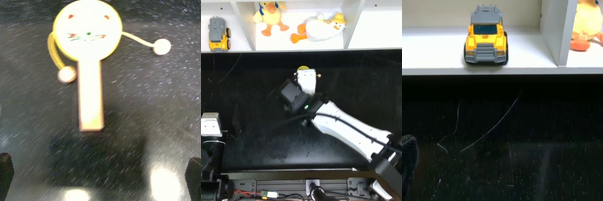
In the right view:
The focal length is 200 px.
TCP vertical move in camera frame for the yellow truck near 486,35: Up.
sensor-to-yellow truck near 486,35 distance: 280 millimetres.
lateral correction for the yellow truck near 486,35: 38 millimetres left.
